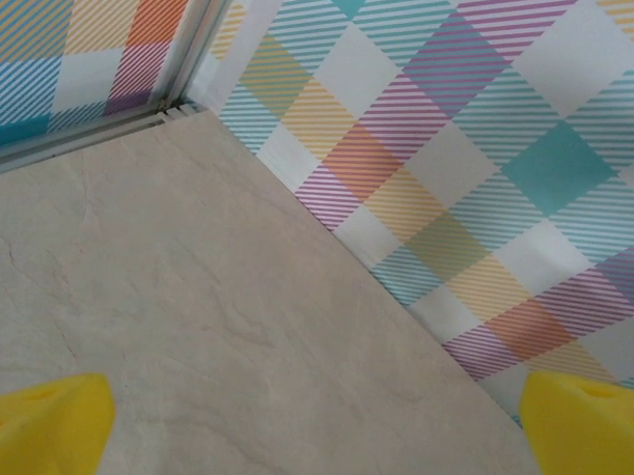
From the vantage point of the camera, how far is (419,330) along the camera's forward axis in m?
0.653

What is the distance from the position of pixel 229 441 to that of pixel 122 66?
18.90 inches

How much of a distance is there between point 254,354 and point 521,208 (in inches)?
14.96

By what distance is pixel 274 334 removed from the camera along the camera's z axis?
48.8 cm

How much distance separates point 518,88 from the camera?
1.529ft

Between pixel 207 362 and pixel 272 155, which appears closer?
pixel 207 362

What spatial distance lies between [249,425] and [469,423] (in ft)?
1.183

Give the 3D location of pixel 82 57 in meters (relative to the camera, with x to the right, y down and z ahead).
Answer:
(-0.271, -0.208, 0.466)

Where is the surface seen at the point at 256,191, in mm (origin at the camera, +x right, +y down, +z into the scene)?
(-91, -70, 615)

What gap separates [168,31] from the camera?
0.555m

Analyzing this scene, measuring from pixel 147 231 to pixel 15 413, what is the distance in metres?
0.423

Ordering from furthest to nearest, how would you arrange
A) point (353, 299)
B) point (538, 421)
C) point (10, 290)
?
point (353, 299)
point (10, 290)
point (538, 421)

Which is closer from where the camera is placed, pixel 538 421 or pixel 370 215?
pixel 538 421

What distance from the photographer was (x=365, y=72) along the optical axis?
52.9 centimetres

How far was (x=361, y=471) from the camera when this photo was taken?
0.452 metres

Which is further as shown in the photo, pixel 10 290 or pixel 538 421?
pixel 10 290

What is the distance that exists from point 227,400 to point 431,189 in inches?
14.70

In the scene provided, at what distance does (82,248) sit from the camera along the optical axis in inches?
16.14

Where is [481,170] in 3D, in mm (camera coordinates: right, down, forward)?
(212, -86, 525)

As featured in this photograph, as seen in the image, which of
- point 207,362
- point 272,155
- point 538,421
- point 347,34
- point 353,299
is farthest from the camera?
point 272,155

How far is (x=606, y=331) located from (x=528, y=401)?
0.584m

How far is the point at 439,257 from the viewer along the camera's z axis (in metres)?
0.607

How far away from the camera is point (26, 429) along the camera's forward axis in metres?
0.066
